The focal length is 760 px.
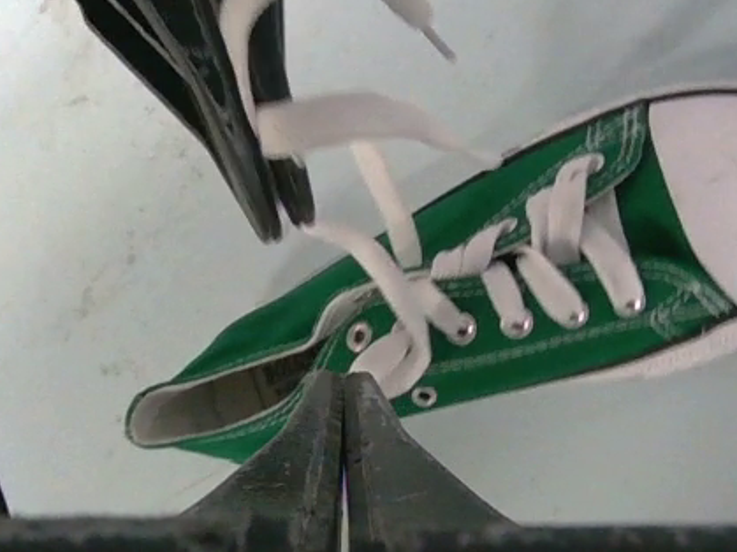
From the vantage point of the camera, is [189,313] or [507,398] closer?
[507,398]

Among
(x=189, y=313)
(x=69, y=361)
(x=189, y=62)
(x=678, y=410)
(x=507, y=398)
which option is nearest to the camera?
(x=189, y=62)

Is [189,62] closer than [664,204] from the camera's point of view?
Yes

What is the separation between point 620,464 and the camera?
0.273 metres

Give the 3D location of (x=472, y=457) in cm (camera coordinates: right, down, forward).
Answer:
(4.0, 7.1, 29.6)

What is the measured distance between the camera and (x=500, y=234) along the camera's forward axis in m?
0.247

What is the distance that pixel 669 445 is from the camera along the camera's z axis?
26.7 cm

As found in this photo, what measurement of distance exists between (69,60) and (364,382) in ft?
1.180

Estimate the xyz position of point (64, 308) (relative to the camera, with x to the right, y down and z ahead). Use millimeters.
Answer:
(-164, 18, 402)

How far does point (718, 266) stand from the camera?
8.97 inches

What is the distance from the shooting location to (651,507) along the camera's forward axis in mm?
266

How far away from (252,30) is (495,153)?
17.3 centimetres

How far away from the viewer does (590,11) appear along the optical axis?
0.297 m

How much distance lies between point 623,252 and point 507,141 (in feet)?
0.296

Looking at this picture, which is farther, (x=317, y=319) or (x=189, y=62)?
(x=317, y=319)

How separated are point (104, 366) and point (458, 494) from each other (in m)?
0.334

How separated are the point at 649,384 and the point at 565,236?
73 mm

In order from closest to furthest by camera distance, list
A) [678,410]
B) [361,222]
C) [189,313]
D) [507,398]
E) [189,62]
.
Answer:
[189,62]
[678,410]
[507,398]
[361,222]
[189,313]

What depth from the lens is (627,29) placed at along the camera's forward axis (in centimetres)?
29.0

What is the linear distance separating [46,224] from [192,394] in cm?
19.2

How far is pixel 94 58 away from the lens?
0.414 meters

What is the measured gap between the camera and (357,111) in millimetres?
163

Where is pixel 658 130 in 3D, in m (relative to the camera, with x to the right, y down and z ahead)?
(0.092, -0.046, 0.245)
